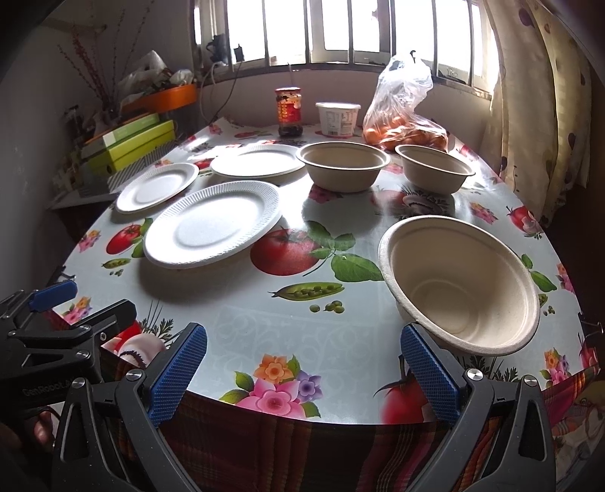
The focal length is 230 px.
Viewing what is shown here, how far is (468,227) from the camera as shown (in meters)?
0.165

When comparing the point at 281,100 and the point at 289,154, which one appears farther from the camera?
the point at 281,100

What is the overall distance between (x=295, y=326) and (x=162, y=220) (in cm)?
22.7

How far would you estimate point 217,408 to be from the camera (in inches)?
4.58

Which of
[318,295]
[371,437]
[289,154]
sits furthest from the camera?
[289,154]

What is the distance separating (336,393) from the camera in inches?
4.91

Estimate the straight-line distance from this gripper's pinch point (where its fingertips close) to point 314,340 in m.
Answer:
0.034

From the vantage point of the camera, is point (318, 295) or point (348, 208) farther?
point (348, 208)

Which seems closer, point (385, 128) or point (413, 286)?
point (413, 286)

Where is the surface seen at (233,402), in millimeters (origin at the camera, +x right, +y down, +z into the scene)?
(-42, 90, 119)

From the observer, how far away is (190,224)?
263 millimetres

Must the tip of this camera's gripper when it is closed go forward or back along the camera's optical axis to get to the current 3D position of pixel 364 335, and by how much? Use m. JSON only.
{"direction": "forward", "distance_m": 0.026}

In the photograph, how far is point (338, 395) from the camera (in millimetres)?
123

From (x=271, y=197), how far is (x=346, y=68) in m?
0.638

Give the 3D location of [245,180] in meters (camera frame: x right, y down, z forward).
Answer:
(-0.087, -0.120, 0.343)

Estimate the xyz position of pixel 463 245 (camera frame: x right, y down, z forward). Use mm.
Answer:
(141, -10, 168)

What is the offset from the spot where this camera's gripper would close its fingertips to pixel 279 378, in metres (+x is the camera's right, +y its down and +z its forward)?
(-0.015, 0.041, 0.005)

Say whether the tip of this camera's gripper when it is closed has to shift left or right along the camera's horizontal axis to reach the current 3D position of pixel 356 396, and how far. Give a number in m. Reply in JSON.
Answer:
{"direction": "right", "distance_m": 0.032}

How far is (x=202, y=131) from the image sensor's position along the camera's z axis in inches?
22.33

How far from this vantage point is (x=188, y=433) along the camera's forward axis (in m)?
0.106

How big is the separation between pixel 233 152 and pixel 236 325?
37.8 cm

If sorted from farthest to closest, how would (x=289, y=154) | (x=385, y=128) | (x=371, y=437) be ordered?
(x=385, y=128)
(x=289, y=154)
(x=371, y=437)

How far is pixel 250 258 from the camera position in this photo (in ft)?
0.723

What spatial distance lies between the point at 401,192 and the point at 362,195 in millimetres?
64

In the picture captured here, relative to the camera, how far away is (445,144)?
1.300ft

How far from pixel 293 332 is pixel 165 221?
225 millimetres

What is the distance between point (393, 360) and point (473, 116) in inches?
33.43
